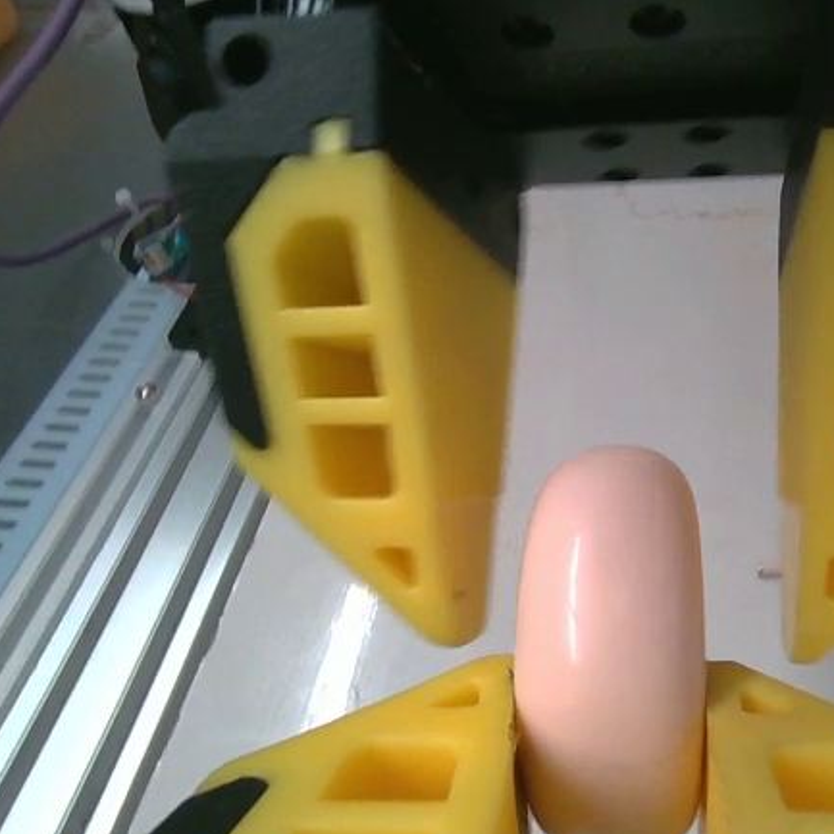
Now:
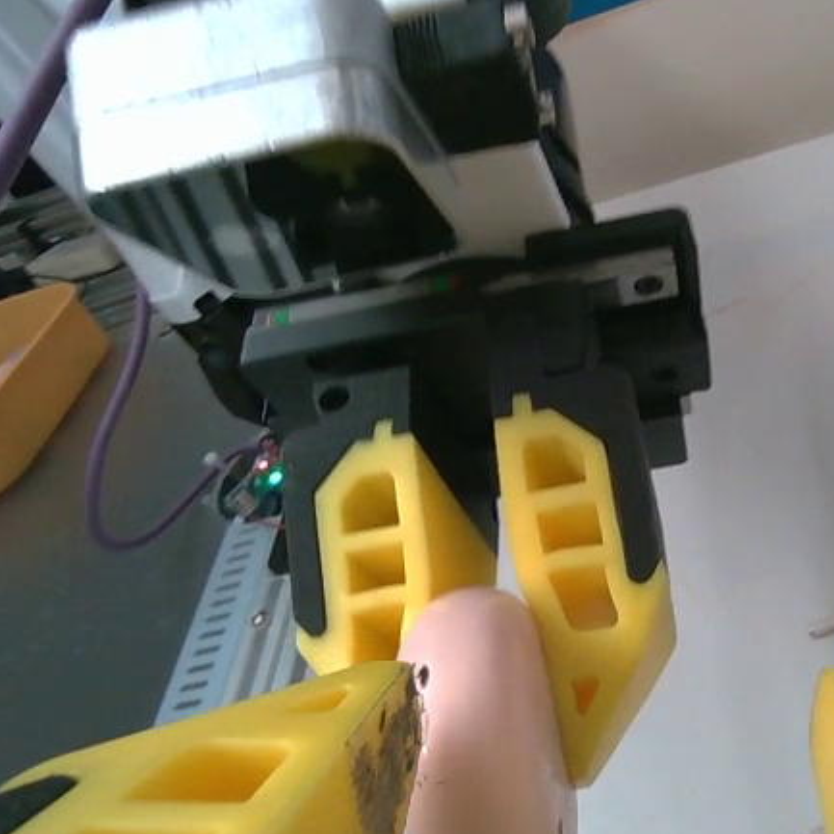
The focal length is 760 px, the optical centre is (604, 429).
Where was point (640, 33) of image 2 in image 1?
out of view
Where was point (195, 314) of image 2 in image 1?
[147, 4]
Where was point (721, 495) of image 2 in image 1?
[698, 405]
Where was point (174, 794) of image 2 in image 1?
on the gripper
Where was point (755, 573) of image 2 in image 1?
[717, 494]
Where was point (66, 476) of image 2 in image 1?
out of view
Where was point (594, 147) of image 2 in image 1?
out of view
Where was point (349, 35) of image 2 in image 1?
out of view
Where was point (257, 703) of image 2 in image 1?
on the gripper
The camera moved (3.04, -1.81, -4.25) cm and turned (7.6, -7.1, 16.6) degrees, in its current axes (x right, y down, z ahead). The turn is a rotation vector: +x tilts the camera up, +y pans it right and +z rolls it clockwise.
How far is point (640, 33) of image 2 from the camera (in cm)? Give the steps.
In image 1: out of view, so can't triangulate
Depth ≈ 63.6 cm
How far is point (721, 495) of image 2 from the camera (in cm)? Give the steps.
In image 1: (698, 405)
Lens distortion: small
With the camera's turn undone = (698, 405) rotated by (-7.6, 7.1, -16.6) degrees = (798, 465)
Shift in x = 798 - 721 = 77 px
Pixels from centre = 798 - 604 = 194 px
Depth = (focal length × move right - pixels from centre × move ahead) / shift = (760 × 3.04 - 194 × (-4.25)) / 77 = (2310.4 - (-824.5)) / 77 = 3134.9 / 77 = 40.7 cm
